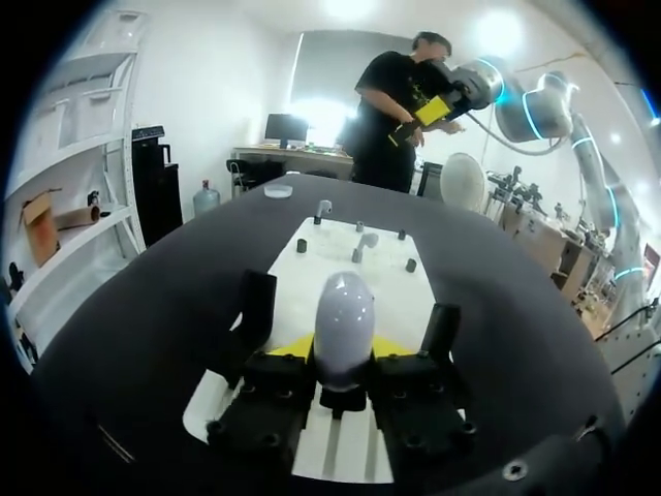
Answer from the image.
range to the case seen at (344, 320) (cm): 7.4
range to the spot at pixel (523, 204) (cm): 137.7
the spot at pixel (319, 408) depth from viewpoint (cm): 9.4
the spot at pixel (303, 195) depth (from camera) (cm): 44.7
